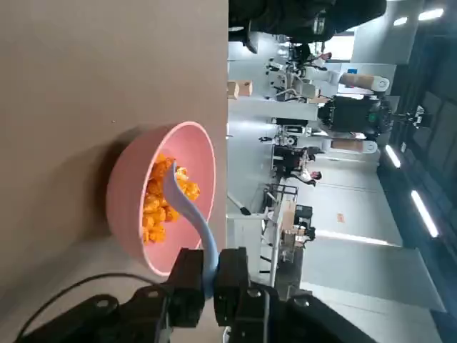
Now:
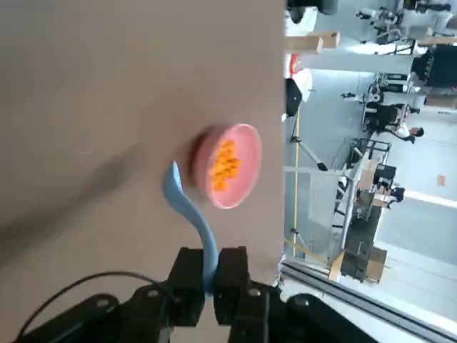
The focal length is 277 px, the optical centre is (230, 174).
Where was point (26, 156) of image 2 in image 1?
out of view
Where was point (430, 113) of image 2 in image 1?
[323, 160]
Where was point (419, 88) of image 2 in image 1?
[325, 132]
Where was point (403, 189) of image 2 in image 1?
[314, 228]
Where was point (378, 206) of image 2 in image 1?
[299, 247]
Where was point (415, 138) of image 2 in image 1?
[316, 181]
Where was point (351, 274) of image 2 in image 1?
hidden
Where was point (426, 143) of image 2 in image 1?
[324, 185]
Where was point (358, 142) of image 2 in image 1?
[270, 187]
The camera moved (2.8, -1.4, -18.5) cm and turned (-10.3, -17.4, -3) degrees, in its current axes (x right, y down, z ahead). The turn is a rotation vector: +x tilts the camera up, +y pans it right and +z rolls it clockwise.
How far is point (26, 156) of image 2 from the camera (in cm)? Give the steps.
Match in image 1: out of view, so can't triangulate
Depth ~ 23.4 cm
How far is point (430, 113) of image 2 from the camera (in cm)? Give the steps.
Match in image 1: (323, 160)
Lens distortion: small
Corrected for the turn = (323, 160) rotated by (10.3, 17.4, 3) degrees = (438, 110)
Parallax in x = 438 - 430 = 8 px, too small to triangulate
Depth ~ 656.1 cm
